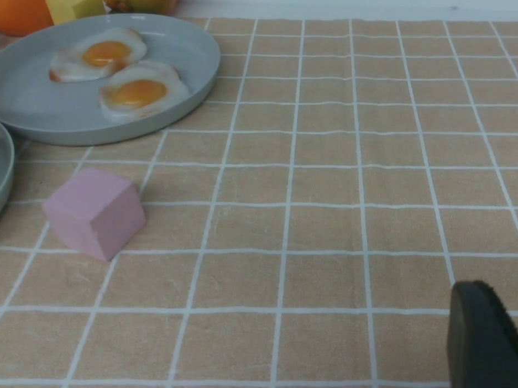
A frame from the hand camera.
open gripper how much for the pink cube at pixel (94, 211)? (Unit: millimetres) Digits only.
53
